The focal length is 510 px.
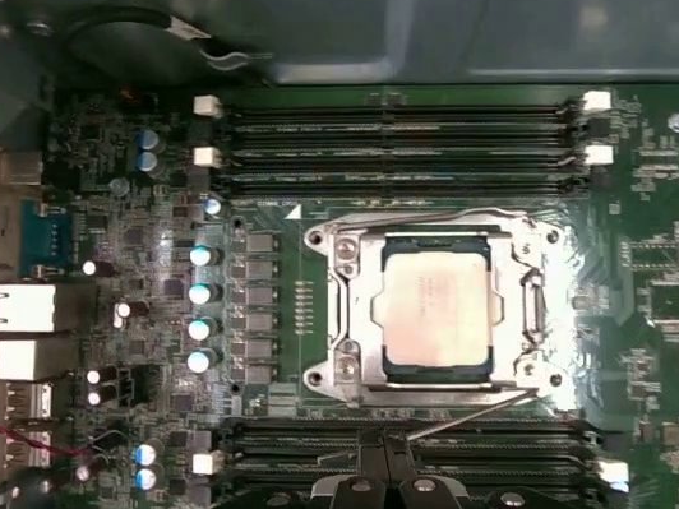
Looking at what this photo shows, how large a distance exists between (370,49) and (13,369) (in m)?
0.172

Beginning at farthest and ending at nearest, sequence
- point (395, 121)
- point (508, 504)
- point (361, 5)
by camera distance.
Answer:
point (395, 121)
point (361, 5)
point (508, 504)

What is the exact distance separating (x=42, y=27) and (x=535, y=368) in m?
0.206

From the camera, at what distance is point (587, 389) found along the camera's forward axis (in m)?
0.194

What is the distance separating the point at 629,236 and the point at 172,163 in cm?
18.7

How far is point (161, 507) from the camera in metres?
0.202

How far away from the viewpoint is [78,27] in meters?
0.153

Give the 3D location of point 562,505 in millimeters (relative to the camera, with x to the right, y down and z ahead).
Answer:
(46, 52, 103)

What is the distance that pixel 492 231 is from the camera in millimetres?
195

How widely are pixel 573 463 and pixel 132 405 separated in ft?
0.557

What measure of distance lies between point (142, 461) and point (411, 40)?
185mm

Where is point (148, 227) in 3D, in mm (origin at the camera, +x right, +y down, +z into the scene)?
(-78, -11, 208)

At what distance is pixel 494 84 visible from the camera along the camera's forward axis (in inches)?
7.95

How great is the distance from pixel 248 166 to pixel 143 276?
2.44 inches

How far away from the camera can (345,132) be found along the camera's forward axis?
7.98 inches

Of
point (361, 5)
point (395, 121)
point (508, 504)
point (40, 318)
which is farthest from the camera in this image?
point (395, 121)

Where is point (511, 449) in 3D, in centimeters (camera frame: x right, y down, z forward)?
(6.6, 7.5, 19.1)

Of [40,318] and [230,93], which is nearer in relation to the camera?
[40,318]

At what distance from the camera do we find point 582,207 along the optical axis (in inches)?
7.80

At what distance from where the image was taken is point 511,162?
198 millimetres

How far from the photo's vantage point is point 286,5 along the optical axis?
15.7 cm

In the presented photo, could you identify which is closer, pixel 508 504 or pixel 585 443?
pixel 508 504

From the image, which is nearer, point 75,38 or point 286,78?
point 75,38
